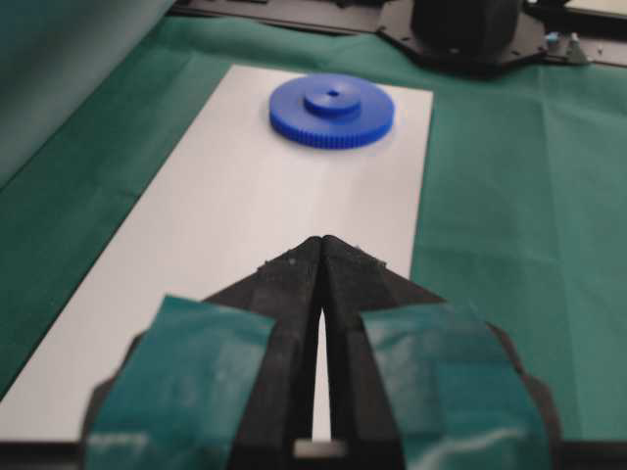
Prompt: When you look at this photo, can you tell me which of the two, the surface at (492, 200) or the surface at (353, 46), is positioned farther away from the camera that took it?
Response: The surface at (353, 46)

Prompt: When you look at this photo, can you tell me which of the two, the surface at (162, 64) or the surface at (27, 431), is positioned farther away from the camera that took it?
Response: The surface at (162, 64)

Prompt: When you look at this photo, can you tell me which of the two, the surface at (535, 361) or the surface at (51, 231), is positioned farther away from the camera that took it?
Response: The surface at (51, 231)

Prompt: camera to the surface at (304, 150) distance pls
Response: 533 millimeters

Prompt: Can you estimate how far the surface at (353, 46) is from the surface at (27, 431)?
Response: 525 millimeters

Prompt: Can you measure the surface at (492, 200) to the surface at (162, 64)?
Response: 368 millimeters

Prompt: The surface at (304, 150) and the surface at (535, 361): distance?
Response: 259 millimeters

